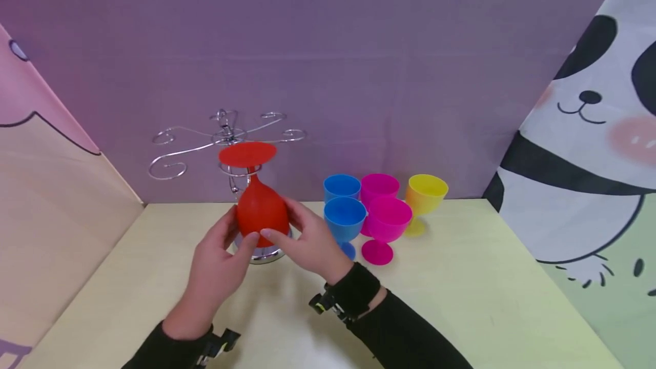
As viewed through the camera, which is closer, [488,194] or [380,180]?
[380,180]

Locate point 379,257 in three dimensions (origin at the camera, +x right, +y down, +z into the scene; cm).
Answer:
(12.5, 18.9, 58.3)

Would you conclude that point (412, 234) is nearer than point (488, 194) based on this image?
Yes

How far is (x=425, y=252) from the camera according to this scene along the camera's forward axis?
0.583 metres

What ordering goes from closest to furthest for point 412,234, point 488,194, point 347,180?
point 347,180 → point 412,234 → point 488,194

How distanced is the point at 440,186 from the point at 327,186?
0.810 feet

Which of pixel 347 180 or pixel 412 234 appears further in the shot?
pixel 412 234

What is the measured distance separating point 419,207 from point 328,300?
32.1 centimetres

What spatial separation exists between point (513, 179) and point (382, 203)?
43.1 cm

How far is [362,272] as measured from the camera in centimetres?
36.3

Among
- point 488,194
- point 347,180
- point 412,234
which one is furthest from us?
point 488,194

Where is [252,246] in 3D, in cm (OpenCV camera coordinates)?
(-10.8, 9.8, 35.7)

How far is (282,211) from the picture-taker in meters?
0.394

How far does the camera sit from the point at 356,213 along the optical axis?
47.0cm

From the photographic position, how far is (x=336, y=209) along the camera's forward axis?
47.8cm

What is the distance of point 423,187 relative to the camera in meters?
0.540

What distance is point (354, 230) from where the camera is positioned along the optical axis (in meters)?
0.470

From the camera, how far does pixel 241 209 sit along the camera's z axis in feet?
1.218

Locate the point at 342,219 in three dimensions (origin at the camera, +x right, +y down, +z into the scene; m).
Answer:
(0.029, 0.071, 0.460)

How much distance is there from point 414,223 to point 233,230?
0.471 meters

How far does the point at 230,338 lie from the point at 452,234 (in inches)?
21.54

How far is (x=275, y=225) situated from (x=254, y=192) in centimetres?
6.4

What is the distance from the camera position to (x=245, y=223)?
0.375 metres
